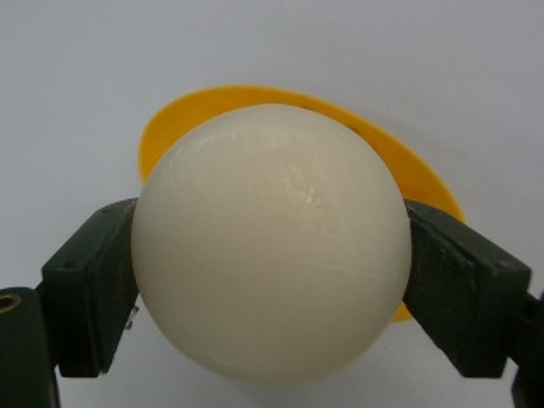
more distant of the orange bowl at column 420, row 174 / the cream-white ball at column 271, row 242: the orange bowl
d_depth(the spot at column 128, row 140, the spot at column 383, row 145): 7 cm
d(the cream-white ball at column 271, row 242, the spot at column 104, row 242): 3 cm
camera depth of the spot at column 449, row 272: 8 cm
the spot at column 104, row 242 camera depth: 7 cm
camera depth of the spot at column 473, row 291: 7 cm
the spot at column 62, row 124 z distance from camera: 22 cm
